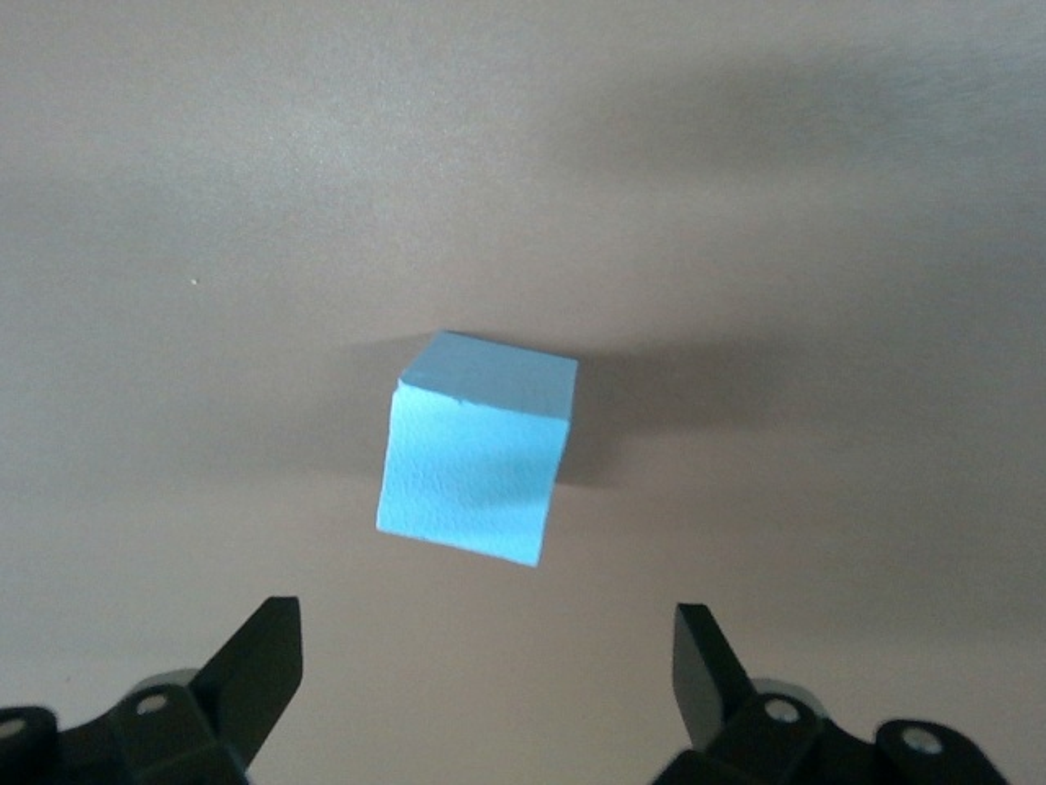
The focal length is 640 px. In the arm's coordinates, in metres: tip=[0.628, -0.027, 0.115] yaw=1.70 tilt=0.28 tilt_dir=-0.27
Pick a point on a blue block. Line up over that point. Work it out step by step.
Blue block: pixel (479, 466)
Going straight down, the gripper lands at: (516, 521)
Gap right in the image: about -0.012 m
Gap up in the image: about 0.021 m
Image right, in the arm's axes = (cos(yaw), sin(yaw)) = (cos(1.70), sin(1.70)) = (-0.129, 0.992)
Image up, in the arm's axes = (-sin(yaw), cos(yaw)) = (-0.992, -0.129)
Move = gap right * image right + gap up * image up = -0.012 * (-0.129, 0.992) + 0.021 * (-0.992, -0.129) = (-0.019, -0.015) m
Goal = tip + move = (0.628, -0.027) + (-0.019, -0.015) = (0.609, -0.042) m
Length of the move = sqrt((-0.019)^2 + (-0.015)^2) = 0.024 m
Lined up to begin with (within 0.02 m)? 0.024 >= 0.02, so no
